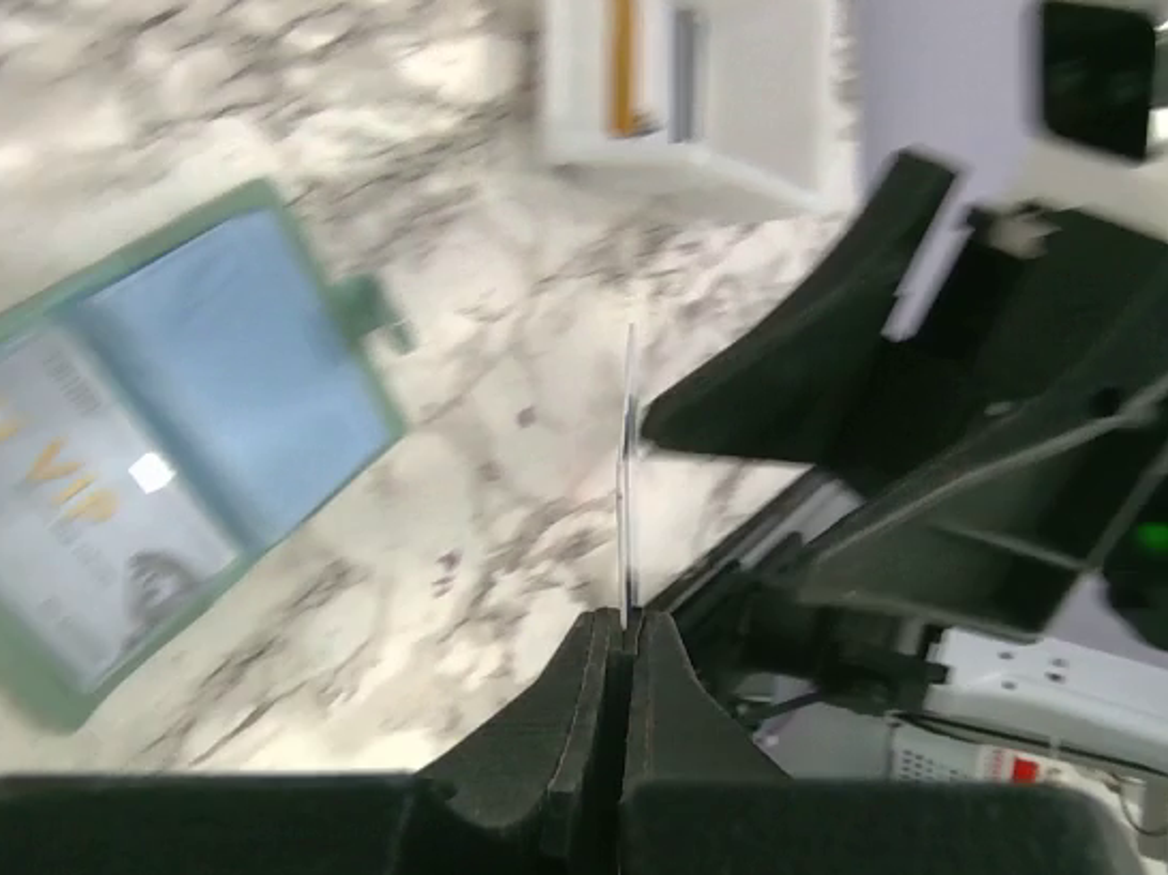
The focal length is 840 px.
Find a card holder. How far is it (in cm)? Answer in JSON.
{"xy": [180, 401], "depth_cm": 25.7}
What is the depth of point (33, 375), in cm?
22.4
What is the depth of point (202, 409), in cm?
26.2
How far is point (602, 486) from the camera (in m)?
0.462
